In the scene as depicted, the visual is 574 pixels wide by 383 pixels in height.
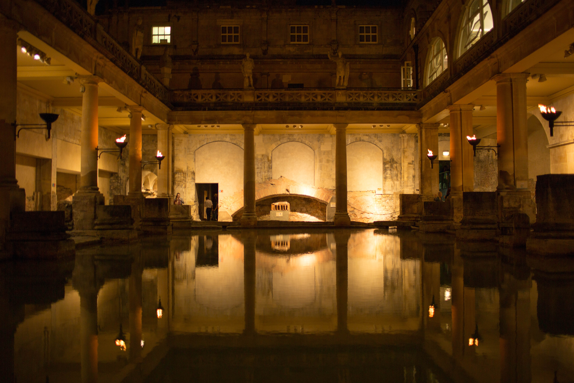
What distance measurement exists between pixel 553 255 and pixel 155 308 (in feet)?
25.3

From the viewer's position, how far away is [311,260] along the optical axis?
837 cm

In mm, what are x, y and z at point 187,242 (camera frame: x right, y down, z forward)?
(-3031, 1559, 13195)

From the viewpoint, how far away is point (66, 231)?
44.1 ft

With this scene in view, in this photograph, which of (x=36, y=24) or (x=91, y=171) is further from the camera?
(x=91, y=171)

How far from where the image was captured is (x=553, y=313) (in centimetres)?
412

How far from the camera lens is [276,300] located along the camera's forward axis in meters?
4.80

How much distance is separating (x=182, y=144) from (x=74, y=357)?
86.6 feet

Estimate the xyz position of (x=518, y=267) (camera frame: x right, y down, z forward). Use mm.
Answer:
(3850, 1270, 7184)

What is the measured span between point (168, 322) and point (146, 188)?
2746 cm

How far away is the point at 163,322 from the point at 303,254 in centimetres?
580

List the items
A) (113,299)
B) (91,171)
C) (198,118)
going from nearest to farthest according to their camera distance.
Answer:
(113,299)
(91,171)
(198,118)

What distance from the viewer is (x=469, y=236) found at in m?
12.3

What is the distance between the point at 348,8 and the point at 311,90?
29.4 feet

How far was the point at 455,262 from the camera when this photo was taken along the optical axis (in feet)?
26.2

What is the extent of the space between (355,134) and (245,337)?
86.2 feet

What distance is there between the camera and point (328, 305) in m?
4.54

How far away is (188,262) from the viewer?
8211mm

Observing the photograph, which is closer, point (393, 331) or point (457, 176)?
point (393, 331)

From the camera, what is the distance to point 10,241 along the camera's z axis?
8.48m

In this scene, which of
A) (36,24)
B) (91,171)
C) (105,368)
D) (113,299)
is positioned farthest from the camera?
(91,171)

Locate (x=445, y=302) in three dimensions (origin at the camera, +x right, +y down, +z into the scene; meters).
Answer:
(1.72, 1.21, 4.70)
